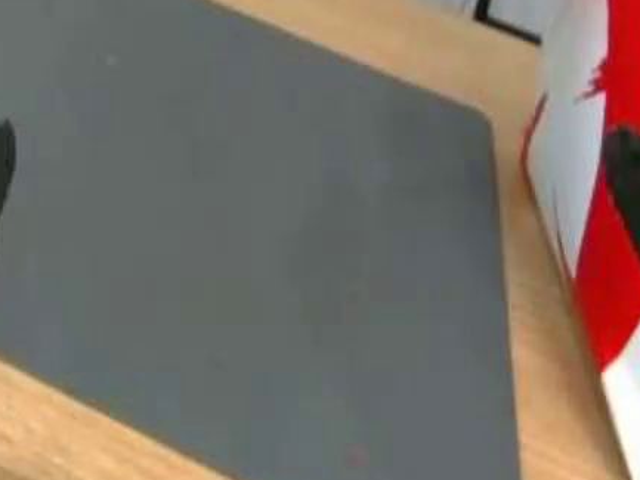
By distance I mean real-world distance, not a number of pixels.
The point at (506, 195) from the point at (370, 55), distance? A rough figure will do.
Approx. 175 millimetres
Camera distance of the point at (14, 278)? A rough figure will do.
Approx. 316 millimetres
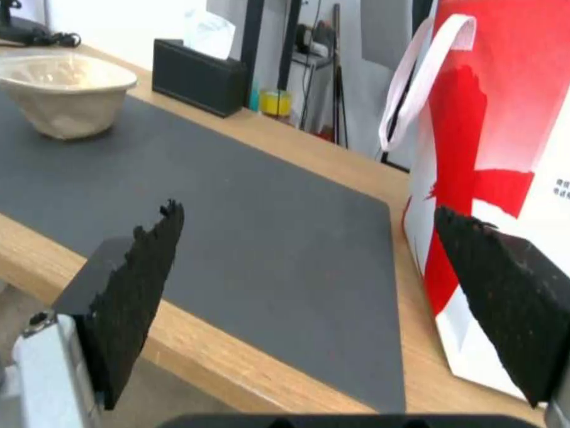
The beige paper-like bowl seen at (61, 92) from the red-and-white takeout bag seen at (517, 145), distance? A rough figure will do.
Approx. 507 millimetres
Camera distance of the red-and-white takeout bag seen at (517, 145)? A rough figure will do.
Approx. 259 millimetres
